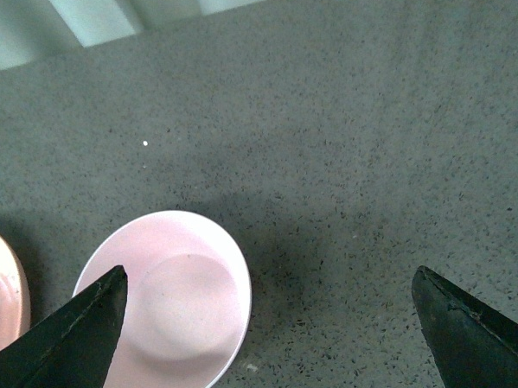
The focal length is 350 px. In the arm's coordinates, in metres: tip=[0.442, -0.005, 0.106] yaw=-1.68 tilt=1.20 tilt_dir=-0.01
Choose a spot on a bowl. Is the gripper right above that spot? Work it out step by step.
Bowl: at (188, 307)
Where the gripper would land: (312, 375)
Gap right in the image ≈ -0.082 m
Gap up in the image ≈ 0.046 m
Image right, in the arm's axes = (cos(yaw), sin(yaw)) = (cos(-1.68), sin(-1.68)) = (-0.109, -0.994)
Image up, in the arm's axes = (-sin(yaw), cos(yaw)) = (0.994, -0.109)
Move = gap right * image right + gap up * image up = -0.082 * (-0.109, -0.994) + 0.046 * (0.994, -0.109) = (0.055, 0.076) m
Target = tip + move = (0.442, -0.005) + (0.055, 0.076) = (0.497, 0.071) m
Distance to move = sqrt(0.055^2 + 0.076^2) = 0.094 m
Lined up (within 0.02 m)? 0.094 >= 0.02, so no
